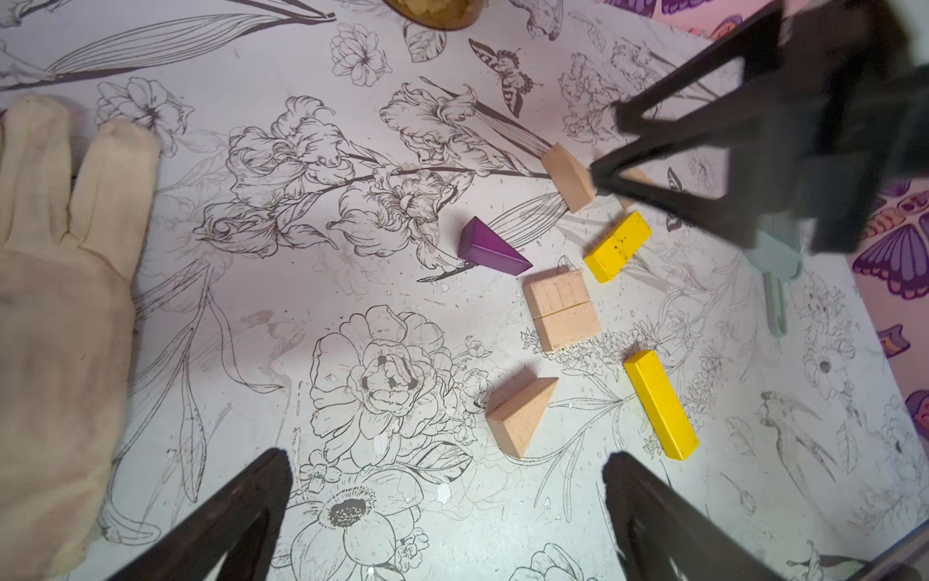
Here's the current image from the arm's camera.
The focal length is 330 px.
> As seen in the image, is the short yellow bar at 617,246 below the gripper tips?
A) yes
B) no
B) no
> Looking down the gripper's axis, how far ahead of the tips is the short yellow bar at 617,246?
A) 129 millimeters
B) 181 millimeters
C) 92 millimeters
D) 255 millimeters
D) 255 millimeters
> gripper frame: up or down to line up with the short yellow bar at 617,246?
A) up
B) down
B) down
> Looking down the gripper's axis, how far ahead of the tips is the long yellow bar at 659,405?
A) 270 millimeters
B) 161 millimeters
B) 161 millimeters
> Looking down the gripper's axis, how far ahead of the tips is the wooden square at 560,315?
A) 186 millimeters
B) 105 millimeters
A) 186 millimeters
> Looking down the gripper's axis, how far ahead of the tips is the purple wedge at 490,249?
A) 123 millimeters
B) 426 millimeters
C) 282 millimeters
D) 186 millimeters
D) 186 millimeters
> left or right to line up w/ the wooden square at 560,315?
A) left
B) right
B) right
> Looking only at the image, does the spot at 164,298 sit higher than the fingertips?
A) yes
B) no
A) yes
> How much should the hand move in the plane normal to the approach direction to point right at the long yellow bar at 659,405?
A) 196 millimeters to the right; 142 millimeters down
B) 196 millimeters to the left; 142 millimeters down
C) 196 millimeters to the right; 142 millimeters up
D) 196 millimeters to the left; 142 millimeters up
A) 196 millimeters to the right; 142 millimeters down
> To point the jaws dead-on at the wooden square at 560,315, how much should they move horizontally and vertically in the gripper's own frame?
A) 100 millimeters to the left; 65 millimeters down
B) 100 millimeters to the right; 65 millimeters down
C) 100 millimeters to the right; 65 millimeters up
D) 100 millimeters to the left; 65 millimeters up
B) 100 millimeters to the right; 65 millimeters down
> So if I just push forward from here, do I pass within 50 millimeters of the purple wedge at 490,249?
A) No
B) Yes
B) Yes
